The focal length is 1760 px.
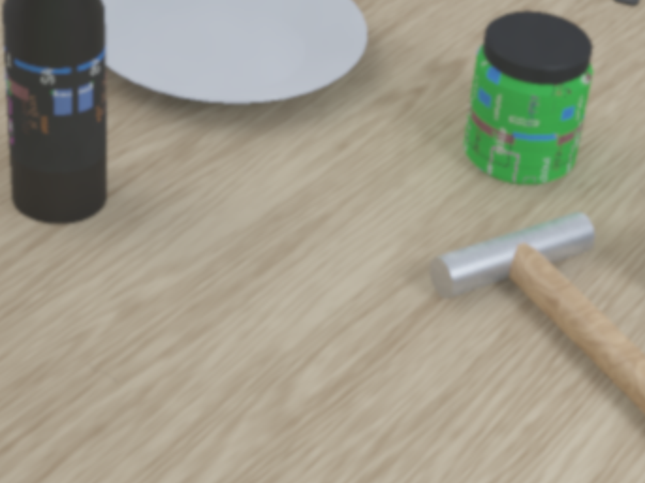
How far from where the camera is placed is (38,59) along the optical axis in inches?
41.39

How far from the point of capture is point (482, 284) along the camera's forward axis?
1.094 meters

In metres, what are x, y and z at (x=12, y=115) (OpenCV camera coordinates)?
(-0.187, -0.076, 1.090)

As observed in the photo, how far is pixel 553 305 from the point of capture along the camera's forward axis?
1.067m

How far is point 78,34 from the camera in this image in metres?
1.046

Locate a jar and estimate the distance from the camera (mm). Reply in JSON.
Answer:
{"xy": [529, 98], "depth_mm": 1147}

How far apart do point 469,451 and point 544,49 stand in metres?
0.300

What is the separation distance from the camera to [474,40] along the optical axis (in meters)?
1.340

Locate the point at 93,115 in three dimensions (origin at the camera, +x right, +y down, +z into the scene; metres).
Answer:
(-0.138, -0.076, 1.089)

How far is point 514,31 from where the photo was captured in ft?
3.831

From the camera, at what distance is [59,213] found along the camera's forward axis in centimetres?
112.0

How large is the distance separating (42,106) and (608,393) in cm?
37.8

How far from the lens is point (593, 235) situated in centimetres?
112.5

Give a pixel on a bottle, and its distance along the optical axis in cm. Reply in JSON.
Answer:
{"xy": [55, 57], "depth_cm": 105.0}
